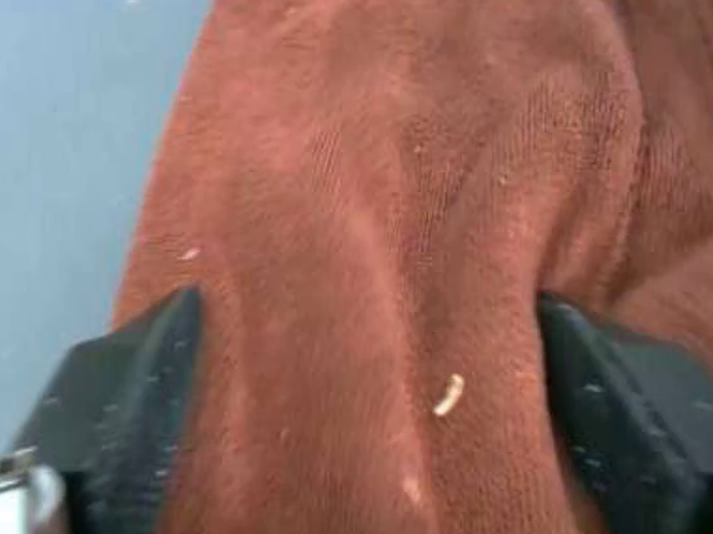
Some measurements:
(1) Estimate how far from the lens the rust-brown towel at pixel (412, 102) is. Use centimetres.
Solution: ~15.7cm
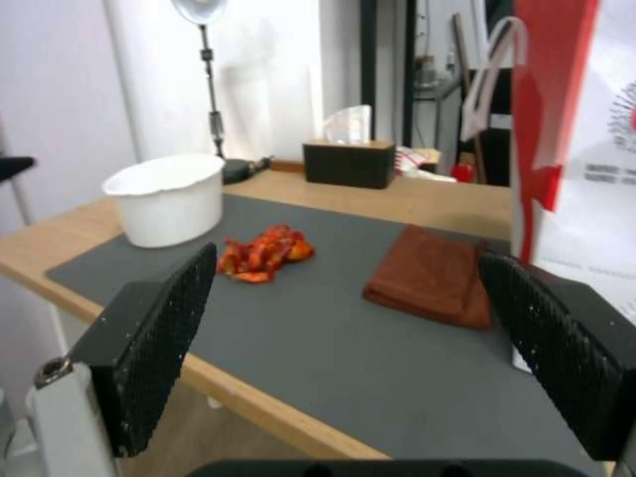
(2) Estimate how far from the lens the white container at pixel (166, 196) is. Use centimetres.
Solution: ~58.3cm
